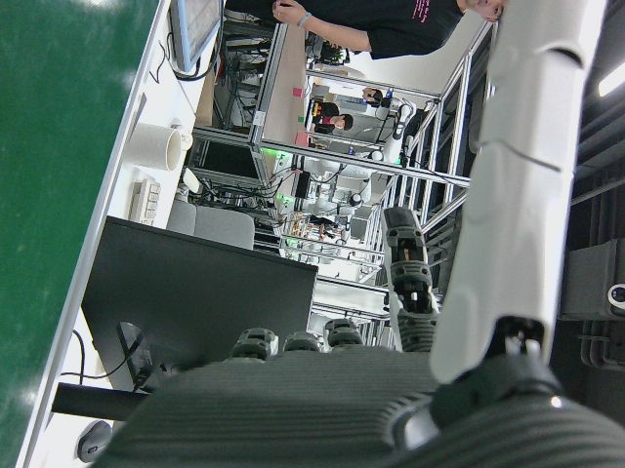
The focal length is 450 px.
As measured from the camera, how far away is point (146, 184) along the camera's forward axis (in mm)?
962

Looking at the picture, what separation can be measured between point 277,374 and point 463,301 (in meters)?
0.06

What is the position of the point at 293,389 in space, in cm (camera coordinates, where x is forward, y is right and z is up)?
(11.7, -0.5, -3.9)

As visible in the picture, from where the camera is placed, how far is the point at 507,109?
11.2cm

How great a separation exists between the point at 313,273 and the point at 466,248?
41.5cm

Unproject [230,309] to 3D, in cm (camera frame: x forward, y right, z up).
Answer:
(57.0, -10.4, -9.1)

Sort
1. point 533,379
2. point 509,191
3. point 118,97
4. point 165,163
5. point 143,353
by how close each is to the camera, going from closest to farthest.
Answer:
1. point 533,379
2. point 509,191
3. point 118,97
4. point 143,353
5. point 165,163

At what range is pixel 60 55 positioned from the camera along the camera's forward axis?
20.2 centimetres

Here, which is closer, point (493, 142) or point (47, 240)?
point (493, 142)

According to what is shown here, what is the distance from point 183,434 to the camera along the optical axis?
0.10 metres

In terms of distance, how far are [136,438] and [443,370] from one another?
71 mm

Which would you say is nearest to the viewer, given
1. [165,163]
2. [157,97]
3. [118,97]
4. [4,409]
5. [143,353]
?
[4,409]

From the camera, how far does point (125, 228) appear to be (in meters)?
0.52

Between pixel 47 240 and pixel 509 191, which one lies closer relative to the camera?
pixel 509 191

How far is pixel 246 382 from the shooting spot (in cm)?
12.0

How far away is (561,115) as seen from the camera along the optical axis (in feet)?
0.36

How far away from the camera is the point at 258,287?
21.13 inches

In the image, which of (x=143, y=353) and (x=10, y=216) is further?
(x=143, y=353)

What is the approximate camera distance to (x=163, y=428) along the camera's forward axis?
0.11 metres

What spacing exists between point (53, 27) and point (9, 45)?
0.094ft

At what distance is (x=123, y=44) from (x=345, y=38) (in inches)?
75.27

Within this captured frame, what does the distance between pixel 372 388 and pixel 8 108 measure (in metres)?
0.17

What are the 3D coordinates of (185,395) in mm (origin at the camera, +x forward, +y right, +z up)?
(116, -33, -41)
